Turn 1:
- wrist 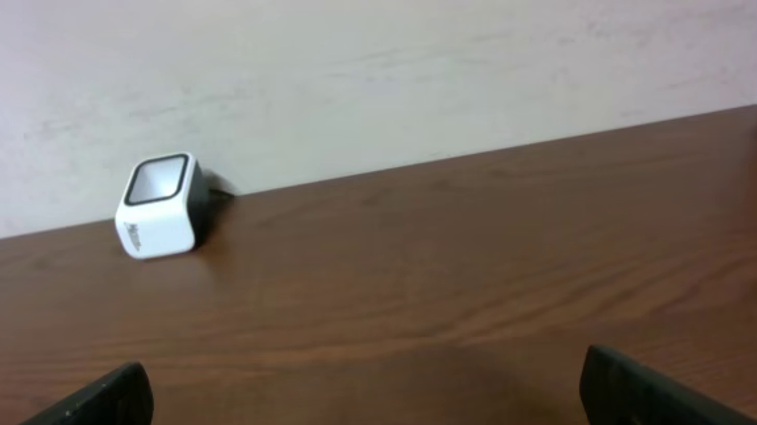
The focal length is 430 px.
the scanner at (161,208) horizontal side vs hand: left
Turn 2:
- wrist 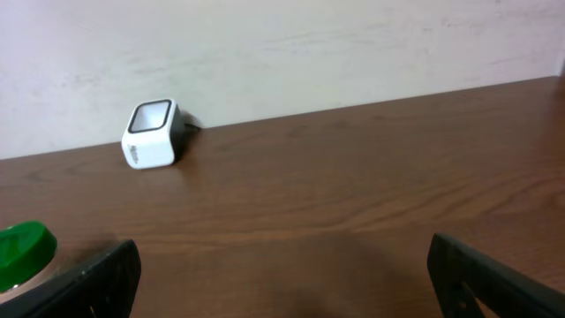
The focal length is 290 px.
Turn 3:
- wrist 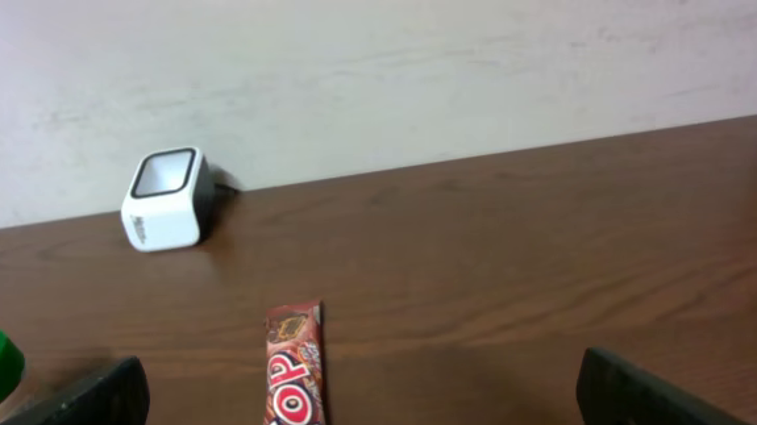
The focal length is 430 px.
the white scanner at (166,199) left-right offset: left: 218 mm
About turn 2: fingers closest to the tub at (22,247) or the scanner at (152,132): the tub
